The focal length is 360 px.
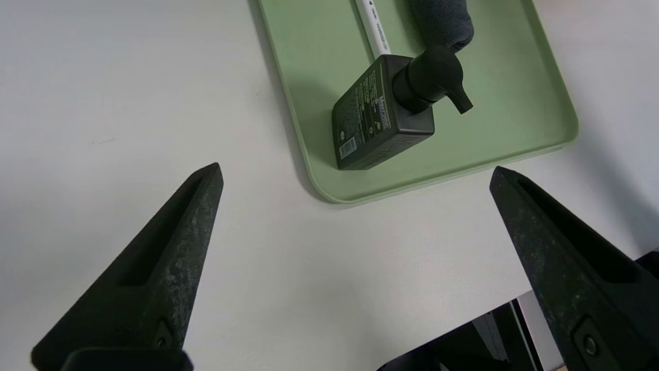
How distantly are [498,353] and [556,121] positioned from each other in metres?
0.32

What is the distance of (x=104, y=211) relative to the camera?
0.26 m

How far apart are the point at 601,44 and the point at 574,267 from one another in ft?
2.09

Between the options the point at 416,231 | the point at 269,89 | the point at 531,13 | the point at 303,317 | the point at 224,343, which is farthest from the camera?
the point at 531,13

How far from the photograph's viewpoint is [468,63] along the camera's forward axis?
1.416 ft

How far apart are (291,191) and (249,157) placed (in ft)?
0.15

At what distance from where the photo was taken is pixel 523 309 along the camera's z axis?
512 mm

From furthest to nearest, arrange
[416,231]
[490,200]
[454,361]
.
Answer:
1. [454,361]
2. [490,200]
3. [416,231]

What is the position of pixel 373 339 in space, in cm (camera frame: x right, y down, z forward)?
(3.8, 13.3, 31.3)

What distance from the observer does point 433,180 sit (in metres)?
0.36

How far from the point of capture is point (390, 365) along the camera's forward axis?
331 millimetres

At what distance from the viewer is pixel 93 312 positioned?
6.8 cm

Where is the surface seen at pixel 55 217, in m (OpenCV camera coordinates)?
(-0.191, 0.022, 0.249)

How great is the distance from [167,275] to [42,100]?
0.27 meters

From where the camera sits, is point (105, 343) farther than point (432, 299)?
No

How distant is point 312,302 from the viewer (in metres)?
0.30

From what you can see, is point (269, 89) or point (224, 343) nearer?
point (224, 343)

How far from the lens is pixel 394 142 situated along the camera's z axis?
0.863 ft

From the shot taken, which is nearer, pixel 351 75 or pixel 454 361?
pixel 351 75

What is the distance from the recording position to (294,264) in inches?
11.93

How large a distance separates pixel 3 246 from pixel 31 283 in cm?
3.0

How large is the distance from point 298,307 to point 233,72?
21.1cm

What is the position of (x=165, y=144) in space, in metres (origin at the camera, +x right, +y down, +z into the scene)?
(-0.131, -0.033, 0.287)
